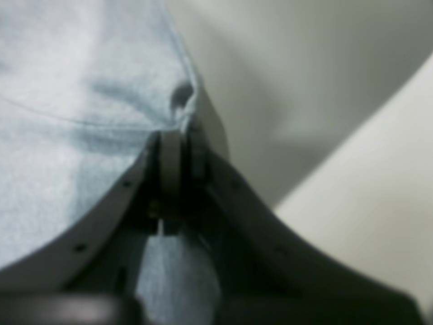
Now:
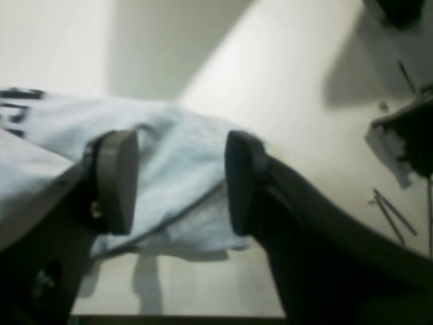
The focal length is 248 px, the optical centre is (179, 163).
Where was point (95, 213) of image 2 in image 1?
on the gripper
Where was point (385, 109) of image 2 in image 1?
out of view
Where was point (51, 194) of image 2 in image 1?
on the gripper
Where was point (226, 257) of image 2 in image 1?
out of view
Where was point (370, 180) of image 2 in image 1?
out of view
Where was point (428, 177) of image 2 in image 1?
out of view
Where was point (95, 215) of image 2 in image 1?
on the gripper
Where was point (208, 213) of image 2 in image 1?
out of view
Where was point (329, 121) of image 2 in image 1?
out of view
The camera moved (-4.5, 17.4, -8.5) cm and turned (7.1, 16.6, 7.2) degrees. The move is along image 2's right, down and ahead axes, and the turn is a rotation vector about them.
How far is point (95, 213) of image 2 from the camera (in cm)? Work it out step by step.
Same point in image 1: it moves with the camera, so can't triangulate
Estimated depth: about 8.9 cm
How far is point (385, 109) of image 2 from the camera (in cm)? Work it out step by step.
Same point in image 1: out of view, so can't triangulate
Estimated depth: about 23.9 cm
